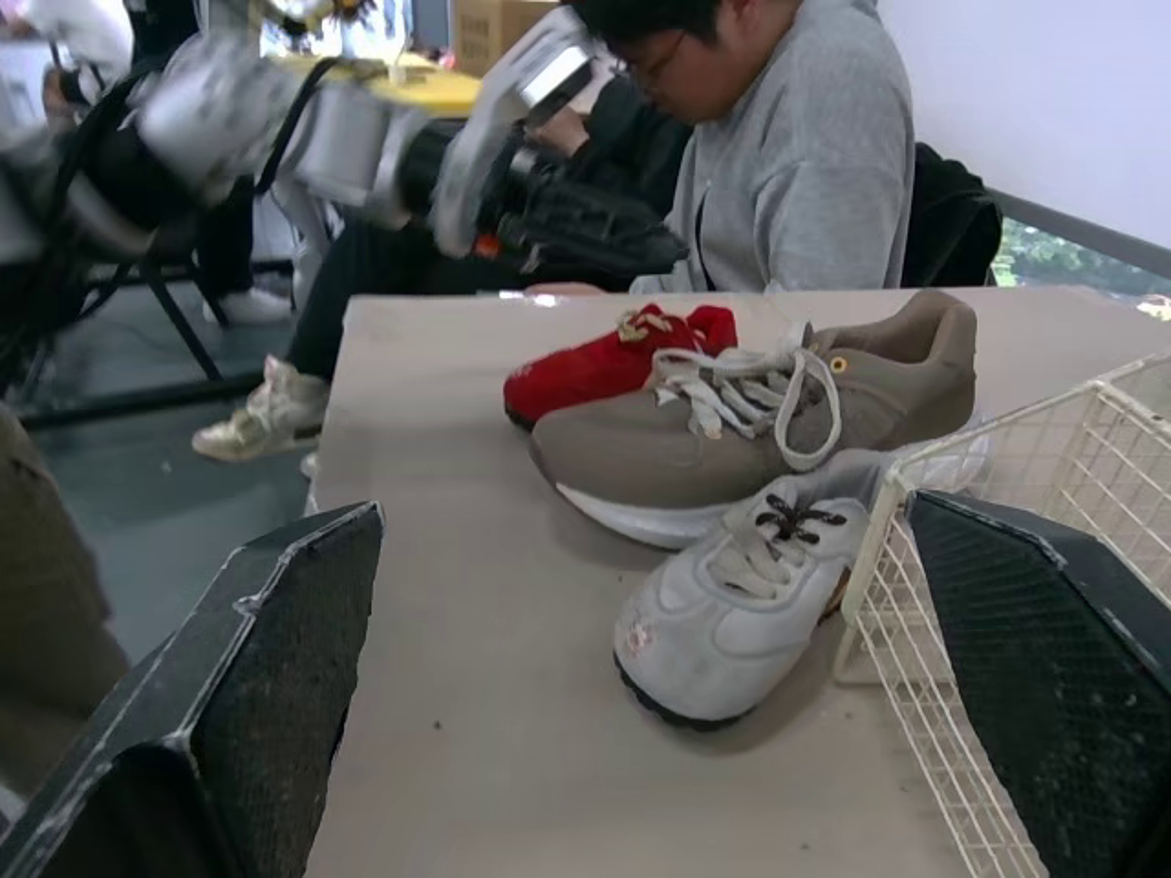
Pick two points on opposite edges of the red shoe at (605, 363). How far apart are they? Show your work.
Physical size ≈ 15.4 cm
Endpoints: (505, 408), (728, 309)
Size in the image = sqrt((728 - 505)^2 + (408 - 309)^2) = 244 px
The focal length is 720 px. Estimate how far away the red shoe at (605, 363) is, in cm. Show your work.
Depth = focal length * physical size / size in the image = 720 * 15.4 / 244 = 45.4 cm
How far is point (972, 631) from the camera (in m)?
0.085
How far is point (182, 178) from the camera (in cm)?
35.3
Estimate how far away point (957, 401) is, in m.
0.354
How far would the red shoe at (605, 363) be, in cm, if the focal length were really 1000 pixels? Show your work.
Depth = focal length * physical size / size in the image = 1000 * 15.4 / 244 = 63.1 cm
